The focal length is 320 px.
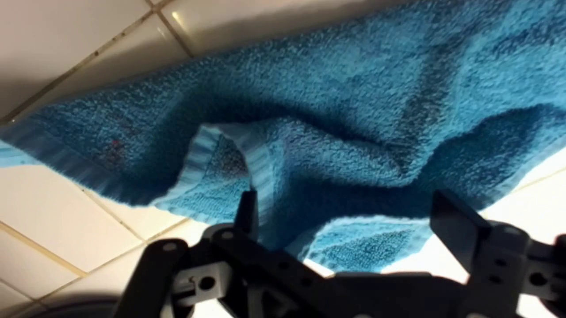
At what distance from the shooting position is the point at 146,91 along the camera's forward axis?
0.164 metres

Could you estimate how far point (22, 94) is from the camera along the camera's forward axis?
177 millimetres

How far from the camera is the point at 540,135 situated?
183 mm

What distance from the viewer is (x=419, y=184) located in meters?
0.192

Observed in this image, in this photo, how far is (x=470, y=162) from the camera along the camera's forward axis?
188 millimetres

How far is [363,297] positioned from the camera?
0.279 feet

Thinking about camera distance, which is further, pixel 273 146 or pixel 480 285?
pixel 273 146

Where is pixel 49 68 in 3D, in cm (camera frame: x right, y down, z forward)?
(-12.5, -4.9, 17.1)

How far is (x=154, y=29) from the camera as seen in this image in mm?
165

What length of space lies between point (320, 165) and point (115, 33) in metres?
0.127

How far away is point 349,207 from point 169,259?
0.113 meters

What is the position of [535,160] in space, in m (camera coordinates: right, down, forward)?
(0.143, 0.000, 0.185)

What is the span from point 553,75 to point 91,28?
0.239 meters

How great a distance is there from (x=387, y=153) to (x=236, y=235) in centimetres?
10.8

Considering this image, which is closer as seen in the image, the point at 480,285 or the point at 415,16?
the point at 480,285

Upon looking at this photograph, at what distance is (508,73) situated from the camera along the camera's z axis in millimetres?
173

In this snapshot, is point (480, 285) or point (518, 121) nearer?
point (480, 285)

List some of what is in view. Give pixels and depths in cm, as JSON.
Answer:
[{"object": "rumpled blue terry cloth", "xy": [332, 88], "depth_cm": 17.3}]
